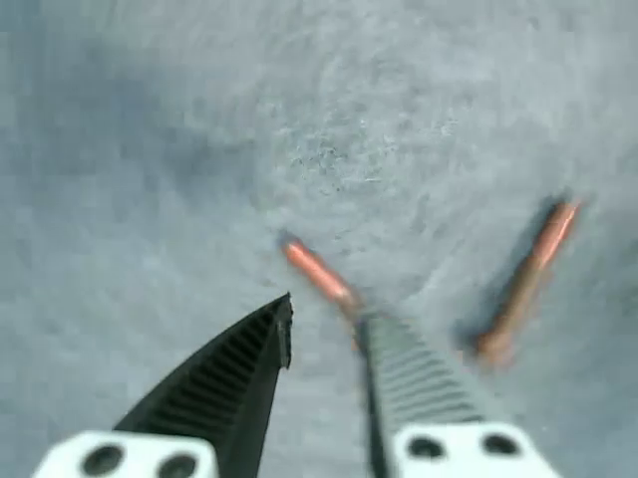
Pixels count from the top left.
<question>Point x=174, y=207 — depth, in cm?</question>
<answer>18.1 cm</answer>
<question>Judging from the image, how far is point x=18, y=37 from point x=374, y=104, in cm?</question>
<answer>14.1 cm</answer>
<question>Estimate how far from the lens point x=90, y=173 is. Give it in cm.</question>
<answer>18.0 cm</answer>
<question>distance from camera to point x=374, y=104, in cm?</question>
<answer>17.7 cm</answer>
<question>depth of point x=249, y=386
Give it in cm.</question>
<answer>9.6 cm</answer>
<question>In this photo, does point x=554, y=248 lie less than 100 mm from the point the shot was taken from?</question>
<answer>no</answer>
